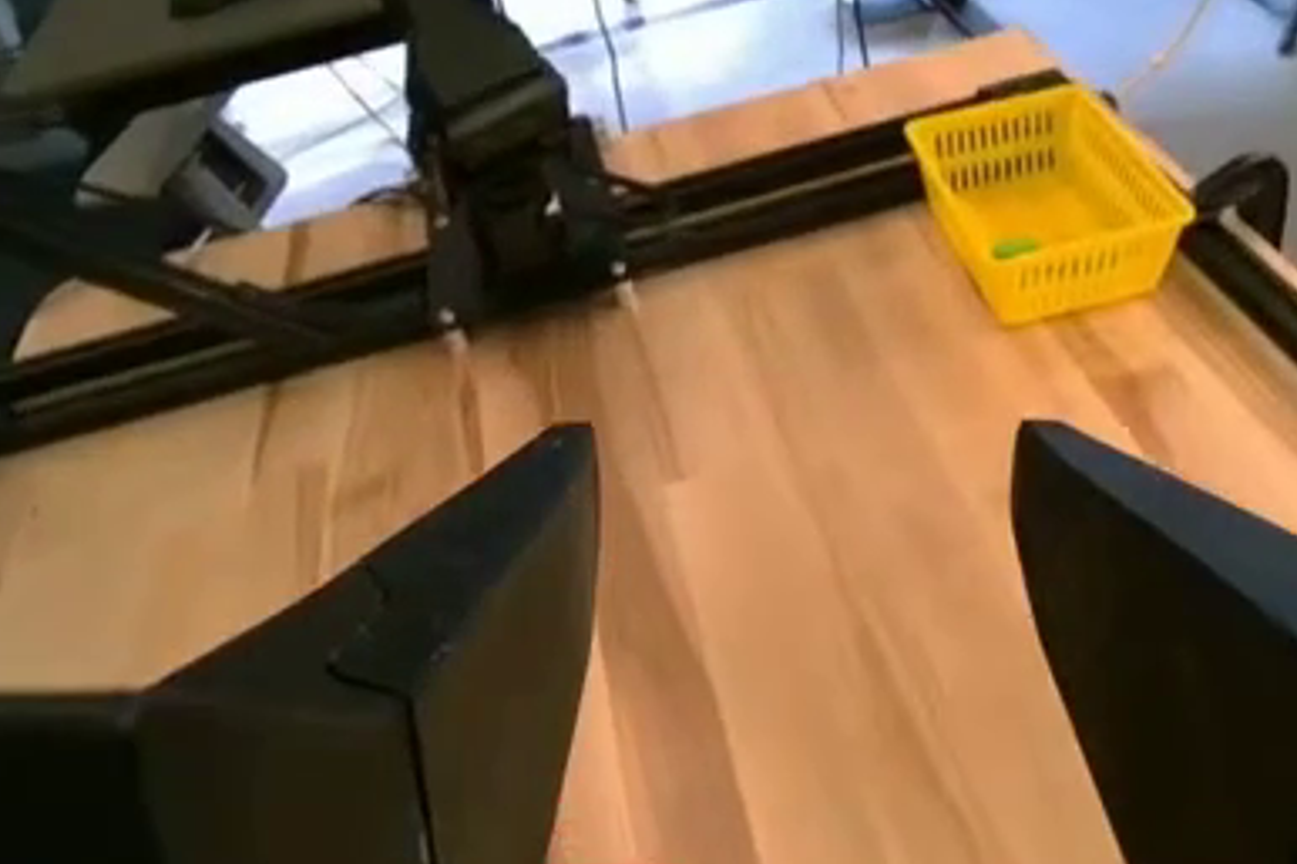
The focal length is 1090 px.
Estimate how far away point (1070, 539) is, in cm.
9.1
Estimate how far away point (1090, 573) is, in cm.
8.8
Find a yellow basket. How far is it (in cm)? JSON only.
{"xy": [1060, 210], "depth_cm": 66.7}
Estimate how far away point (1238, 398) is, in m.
0.53
